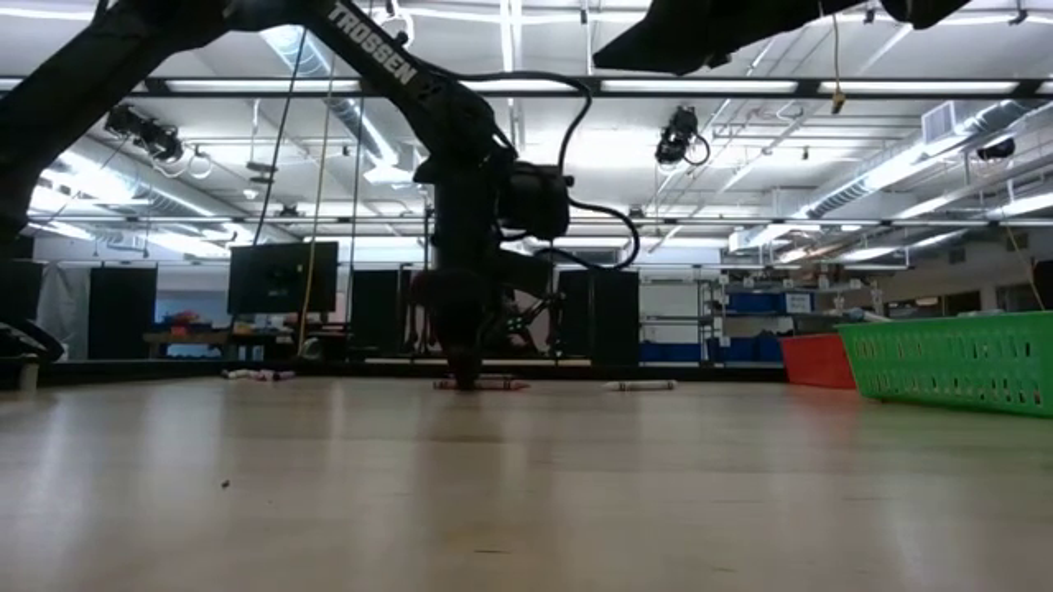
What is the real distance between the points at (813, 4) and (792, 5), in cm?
1.2
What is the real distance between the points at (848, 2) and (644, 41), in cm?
12.9
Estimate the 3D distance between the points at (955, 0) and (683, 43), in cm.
18.9
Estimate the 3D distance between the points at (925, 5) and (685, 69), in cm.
14.7
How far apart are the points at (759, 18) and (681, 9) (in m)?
0.079
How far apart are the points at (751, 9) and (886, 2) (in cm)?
11.2
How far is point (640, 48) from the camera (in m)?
0.394
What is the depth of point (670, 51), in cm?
32.6
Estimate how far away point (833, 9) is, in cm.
34.6
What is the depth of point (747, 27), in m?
0.363
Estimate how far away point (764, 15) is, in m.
0.354
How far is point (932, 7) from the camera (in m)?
0.355
